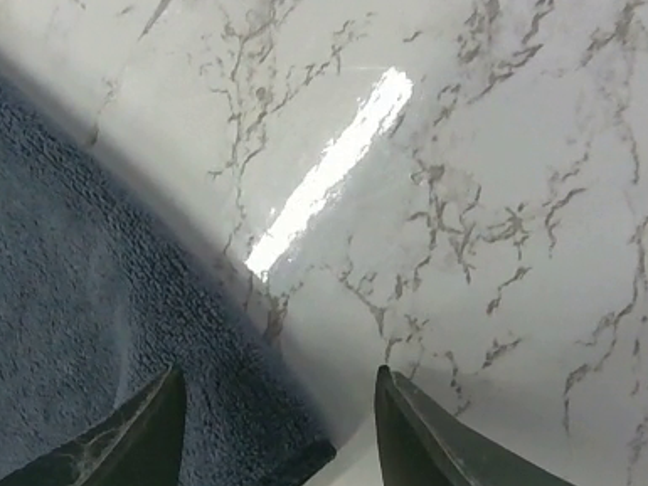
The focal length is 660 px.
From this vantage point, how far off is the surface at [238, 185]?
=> 16.4 centimeters
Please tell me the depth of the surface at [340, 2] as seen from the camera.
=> 14.7 centimeters
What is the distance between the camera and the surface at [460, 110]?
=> 13.8 centimeters
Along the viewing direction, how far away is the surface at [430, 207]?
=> 14.3 centimeters
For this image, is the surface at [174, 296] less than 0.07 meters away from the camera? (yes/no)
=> no
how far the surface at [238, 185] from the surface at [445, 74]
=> 5.6 centimeters
